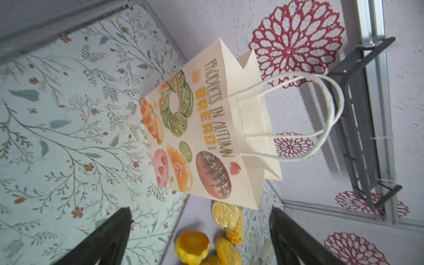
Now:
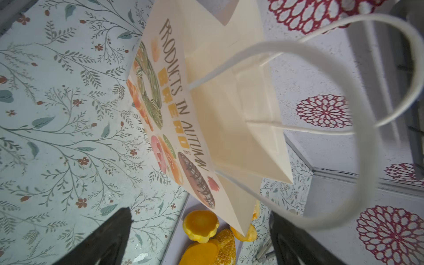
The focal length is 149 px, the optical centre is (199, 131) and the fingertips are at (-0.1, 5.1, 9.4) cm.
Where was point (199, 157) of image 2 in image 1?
[226, 147]
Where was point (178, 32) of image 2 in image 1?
[220, 66]
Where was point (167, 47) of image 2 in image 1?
[211, 74]
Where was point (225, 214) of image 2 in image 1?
[240, 197]
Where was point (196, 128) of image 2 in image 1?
[228, 124]
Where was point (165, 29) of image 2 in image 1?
[211, 64]
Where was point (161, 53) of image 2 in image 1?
[203, 78]
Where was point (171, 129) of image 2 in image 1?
[196, 133]
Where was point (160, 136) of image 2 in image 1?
[173, 146]
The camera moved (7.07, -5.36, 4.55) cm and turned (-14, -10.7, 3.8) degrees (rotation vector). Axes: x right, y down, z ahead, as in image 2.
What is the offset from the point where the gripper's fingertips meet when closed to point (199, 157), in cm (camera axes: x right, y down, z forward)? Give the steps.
Match in image 1: (226, 147)
Lens distortion: small
With the camera's turn undone = (226, 147) rotated by (14, 10.7, -3.8) degrees = (256, 107)
Parallax in x = 256 − 199 = 57 px
Pixels from centre = 256 − 199 = 57 px
Depth = (focal length × move right − pixels from centre × move ahead) ÷ parallax = (149 × 7.07 − 57 × 4.55) ÷ 57 = (1053.43 − 259.35) ÷ 57 = 794.08 ÷ 57 = 13.9 cm
Right of the camera = (x − centre x) × depth ÷ focal length = (199 − 199) × 13.9 ÷ 149 = 0.0 cm
Down from the camera = (y − centre y) × depth ÷ focal length = (157 − 131) × 13.9 ÷ 149 = 2.4 cm
From the fingertips = (right, down, depth) − fingertips = (0.0, 2.4, 13.9) − (-0.1, 5.1, 9.4) = (0.1, -2.7, 4.5) cm
Between the fingers? no
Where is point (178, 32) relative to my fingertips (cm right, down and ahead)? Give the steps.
Match in image 1: (220, 66)
Lens distortion: small
With the camera's turn undone = (220, 66) rotated by (14, 10.7, -3.8) degrees = (249, 9)
Parallax in x = 249 − 178 = 71 px
Pixels from centre = 249 − 199 = 50 px
Depth = (focal length × move right − pixels from centre × move ahead) ÷ parallax = (149 × 7.07 − 50 × 4.55) ÷ 71 = (1053.43 − 227.5) ÷ 71 = 825.93 ÷ 71 = 11.6 cm
Right of the camera ≈ -1.6 cm
Down from the camera ≈ -7.2 cm
From the fingertips = (right, down, depth) − fingertips = (-1.6, -7.2, 11.6) − (-0.1, 5.1, 9.4) = (-1.5, -12.3, 2.2) cm
Between the fingers? no
